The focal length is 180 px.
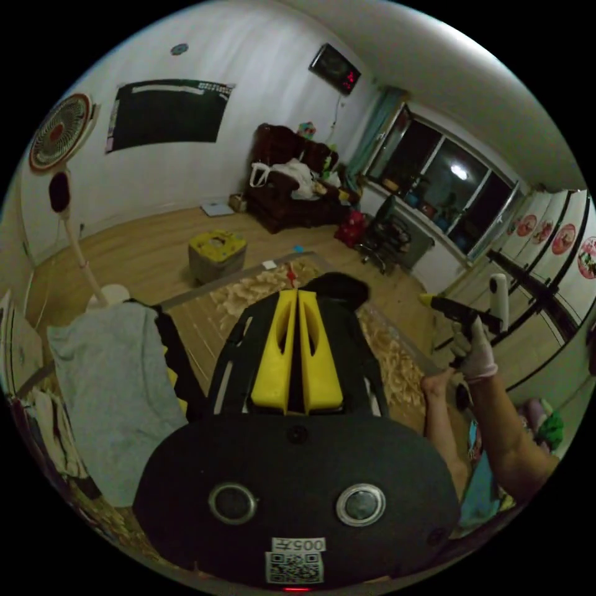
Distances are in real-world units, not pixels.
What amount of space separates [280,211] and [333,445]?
7.495 ft

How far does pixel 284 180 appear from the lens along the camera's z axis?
1755mm

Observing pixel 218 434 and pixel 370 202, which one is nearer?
pixel 218 434

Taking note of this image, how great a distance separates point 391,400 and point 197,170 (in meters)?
2.887

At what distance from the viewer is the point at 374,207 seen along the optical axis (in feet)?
10.223

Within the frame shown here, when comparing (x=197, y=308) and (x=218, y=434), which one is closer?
(x=218, y=434)

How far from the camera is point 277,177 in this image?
1.770 meters

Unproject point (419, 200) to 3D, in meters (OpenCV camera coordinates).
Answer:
(2.410, -2.090, 2.660)

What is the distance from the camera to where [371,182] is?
286.9 cm

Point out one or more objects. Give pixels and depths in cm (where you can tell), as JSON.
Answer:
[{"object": "dark sofa", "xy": [292, 180], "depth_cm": 172.3}, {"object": "grey garment", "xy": [105, 385]}, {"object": "black garment", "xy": [335, 288]}, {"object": "standing fan", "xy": [62, 133]}, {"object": "yellow-topped box", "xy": [217, 251]}]

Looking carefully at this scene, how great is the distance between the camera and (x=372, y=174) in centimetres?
281.5

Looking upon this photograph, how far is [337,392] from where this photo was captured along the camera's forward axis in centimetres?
6.5

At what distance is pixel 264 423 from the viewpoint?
0.163 ft

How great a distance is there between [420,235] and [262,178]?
3.031 metres

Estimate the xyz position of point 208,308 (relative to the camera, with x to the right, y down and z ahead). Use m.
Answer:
(-0.367, 0.017, 0.657)

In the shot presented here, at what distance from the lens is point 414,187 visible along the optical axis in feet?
8.519

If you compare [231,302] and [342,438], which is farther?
[231,302]

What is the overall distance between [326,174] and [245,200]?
62.04 inches
